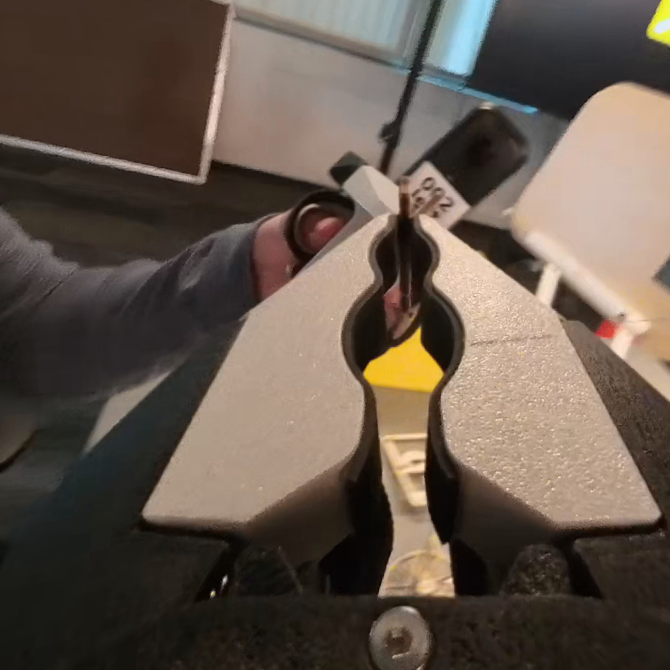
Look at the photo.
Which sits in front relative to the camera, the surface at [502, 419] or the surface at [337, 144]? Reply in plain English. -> The closer one is the surface at [502, 419].
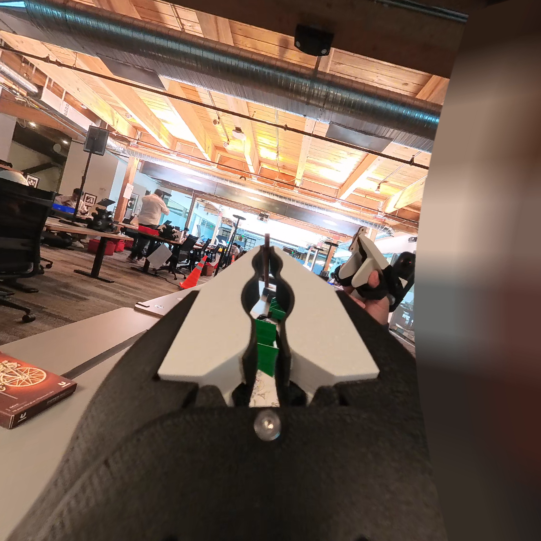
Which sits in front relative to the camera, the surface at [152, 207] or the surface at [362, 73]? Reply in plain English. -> The closer one is the surface at [362, 73].
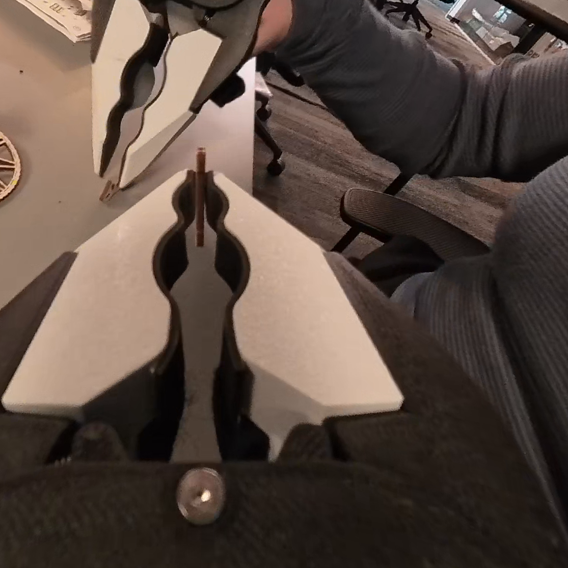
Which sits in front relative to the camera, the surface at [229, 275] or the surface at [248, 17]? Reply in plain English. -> The closer one is the surface at [229, 275].
